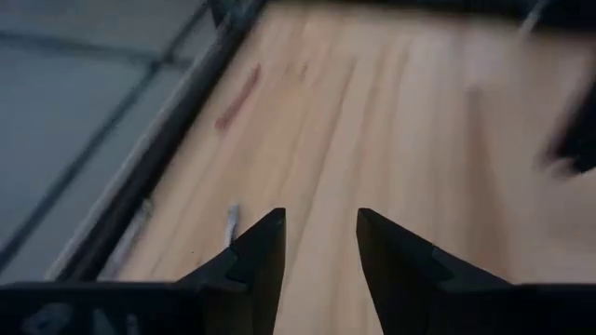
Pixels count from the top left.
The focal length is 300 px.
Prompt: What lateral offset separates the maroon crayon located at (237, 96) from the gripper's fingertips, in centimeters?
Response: The side offset from the fingertips to the maroon crayon located at (237, 96) works out to 7.9 cm to the left.

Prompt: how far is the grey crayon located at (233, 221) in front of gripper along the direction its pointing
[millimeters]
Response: Along the tool axis, the grey crayon located at (233, 221) sits beyond the tool tip by 115 mm.

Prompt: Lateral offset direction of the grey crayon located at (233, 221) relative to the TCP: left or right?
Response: To bring the tool in line with the grey crayon located at (233, 221), nudge it left.

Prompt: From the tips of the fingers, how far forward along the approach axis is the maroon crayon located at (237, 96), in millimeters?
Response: In the pointing direction, the distance still to close between the jaws and the maroon crayon located at (237, 96) is 234 mm.

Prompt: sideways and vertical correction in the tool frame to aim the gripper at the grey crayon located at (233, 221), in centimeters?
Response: Aligning the claw with the grey crayon located at (233, 221) in the gripper's own frame takes 6.4 cm to the left and 6.5 cm down.

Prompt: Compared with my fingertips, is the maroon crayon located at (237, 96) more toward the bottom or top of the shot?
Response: The maroon crayon located at (237, 96) is nearer the top of the shot than the fingertips.

